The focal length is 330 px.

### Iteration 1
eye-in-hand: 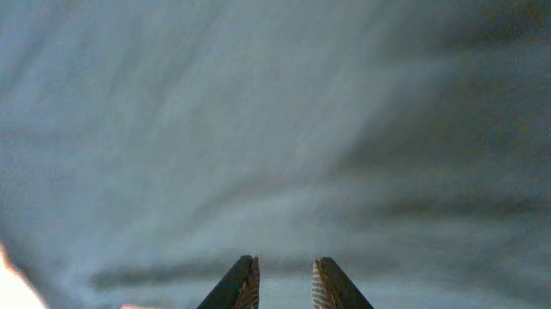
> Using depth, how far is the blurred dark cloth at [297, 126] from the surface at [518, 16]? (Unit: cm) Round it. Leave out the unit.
10
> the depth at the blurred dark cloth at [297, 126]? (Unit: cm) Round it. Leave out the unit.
17
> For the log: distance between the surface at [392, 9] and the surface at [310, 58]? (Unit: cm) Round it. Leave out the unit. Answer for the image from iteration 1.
4
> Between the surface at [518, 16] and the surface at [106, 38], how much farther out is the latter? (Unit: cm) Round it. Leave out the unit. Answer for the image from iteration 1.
9

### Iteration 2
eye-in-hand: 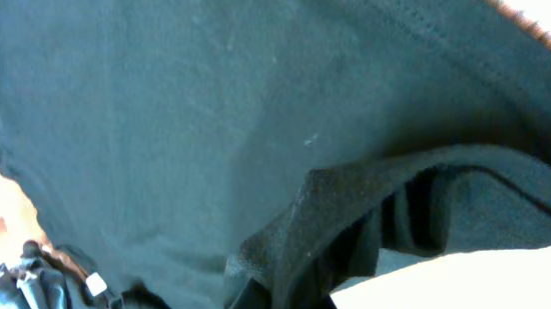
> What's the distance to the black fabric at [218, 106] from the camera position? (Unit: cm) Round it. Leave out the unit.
18
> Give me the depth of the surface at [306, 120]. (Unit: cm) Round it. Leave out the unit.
15
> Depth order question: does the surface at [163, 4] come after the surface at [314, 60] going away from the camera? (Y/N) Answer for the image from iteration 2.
Y
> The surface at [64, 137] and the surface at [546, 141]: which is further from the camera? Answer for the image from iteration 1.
surface at [64, 137]

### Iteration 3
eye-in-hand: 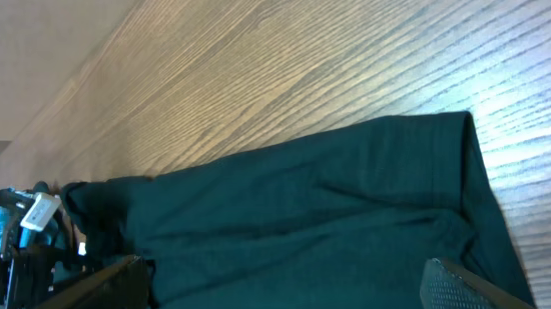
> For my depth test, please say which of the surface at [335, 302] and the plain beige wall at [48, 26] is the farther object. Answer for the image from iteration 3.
plain beige wall at [48, 26]
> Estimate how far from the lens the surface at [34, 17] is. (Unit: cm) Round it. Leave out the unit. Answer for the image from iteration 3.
50
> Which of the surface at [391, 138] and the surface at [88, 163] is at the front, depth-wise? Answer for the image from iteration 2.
surface at [391, 138]
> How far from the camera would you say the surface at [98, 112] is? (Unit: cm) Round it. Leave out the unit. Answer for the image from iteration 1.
23
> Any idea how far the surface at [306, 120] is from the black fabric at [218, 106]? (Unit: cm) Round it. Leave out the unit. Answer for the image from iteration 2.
6
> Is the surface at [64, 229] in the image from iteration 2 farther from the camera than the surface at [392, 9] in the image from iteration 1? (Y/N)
Y
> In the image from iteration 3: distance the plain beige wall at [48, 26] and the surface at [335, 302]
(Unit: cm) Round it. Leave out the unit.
59
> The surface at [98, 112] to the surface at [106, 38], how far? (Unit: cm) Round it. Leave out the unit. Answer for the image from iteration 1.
6
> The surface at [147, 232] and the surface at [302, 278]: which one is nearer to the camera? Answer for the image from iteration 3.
surface at [302, 278]
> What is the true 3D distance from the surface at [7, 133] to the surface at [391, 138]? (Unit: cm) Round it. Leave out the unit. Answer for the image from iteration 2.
46
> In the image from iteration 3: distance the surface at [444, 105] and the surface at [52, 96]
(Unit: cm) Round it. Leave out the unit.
77
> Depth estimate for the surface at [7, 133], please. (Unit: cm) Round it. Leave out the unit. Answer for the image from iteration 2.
40
